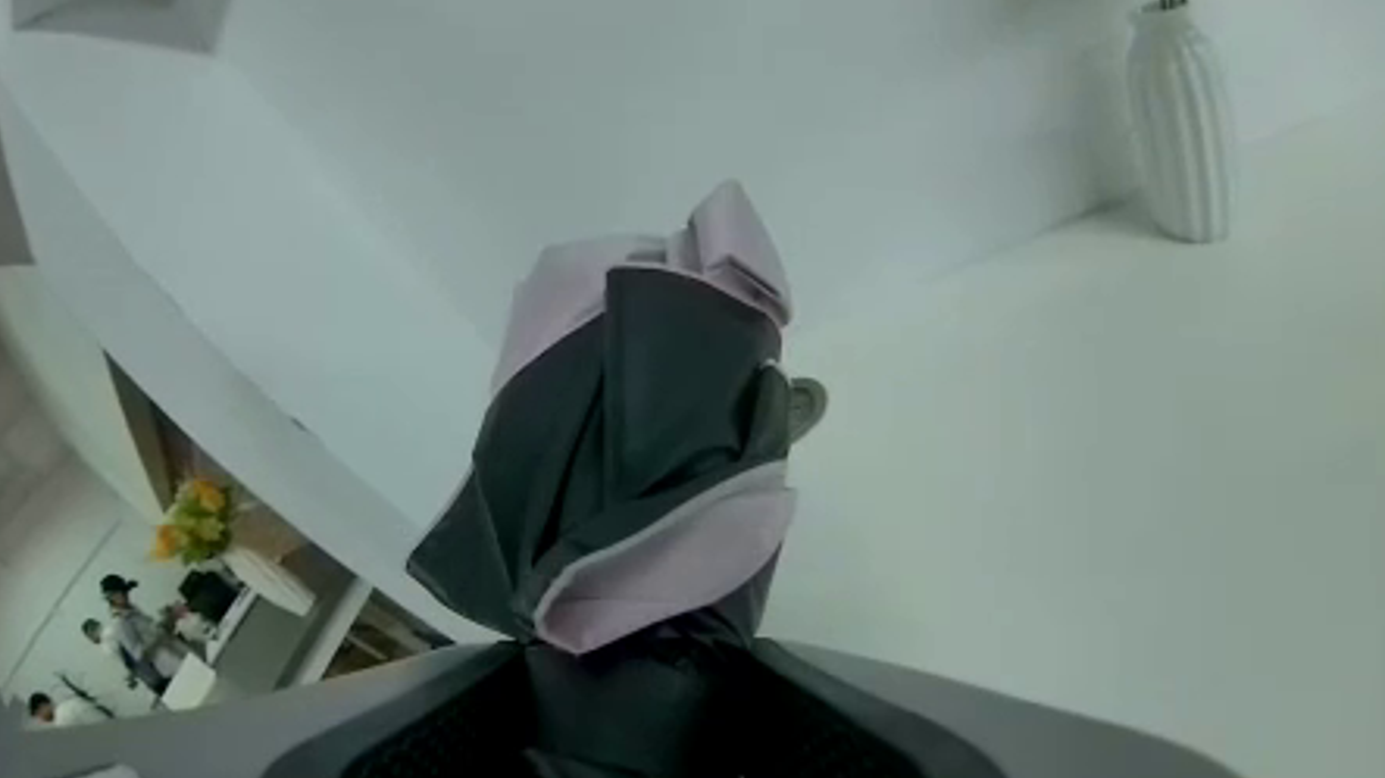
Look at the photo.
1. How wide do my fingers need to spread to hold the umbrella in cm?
Somewhere near 7.5 centimeters.
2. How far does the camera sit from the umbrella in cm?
Roughly 9.9 centimeters.
